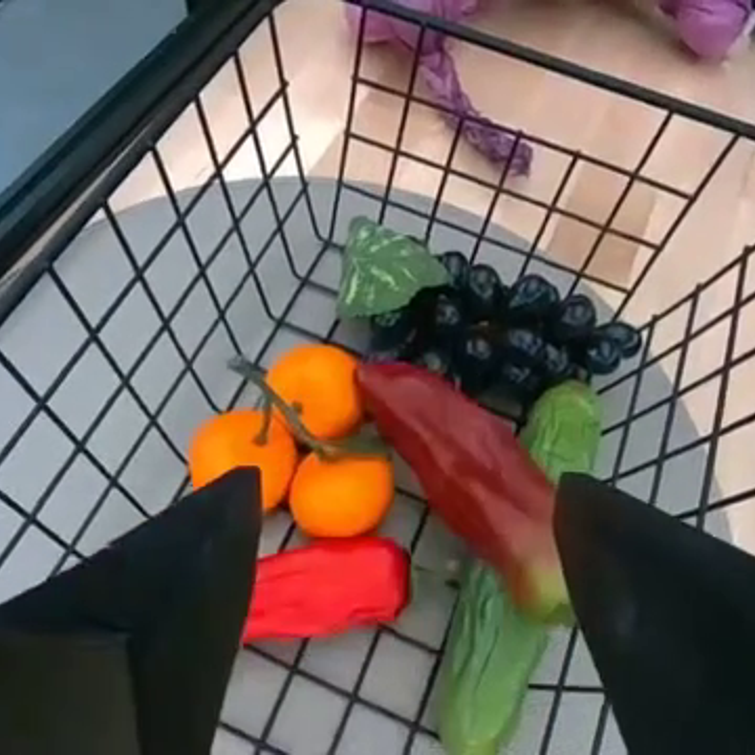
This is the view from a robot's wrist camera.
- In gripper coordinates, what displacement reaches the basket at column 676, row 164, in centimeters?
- 20.9 cm right, then 3.7 cm up, then 38.3 cm forward
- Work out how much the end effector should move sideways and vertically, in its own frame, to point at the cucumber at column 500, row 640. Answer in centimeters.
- 4.6 cm right, then 12.3 cm down
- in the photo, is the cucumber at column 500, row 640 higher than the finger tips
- nope
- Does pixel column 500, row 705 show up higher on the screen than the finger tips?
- nope
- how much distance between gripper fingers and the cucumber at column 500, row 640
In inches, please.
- 6.7 in
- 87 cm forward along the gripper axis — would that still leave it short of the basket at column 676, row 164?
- nope
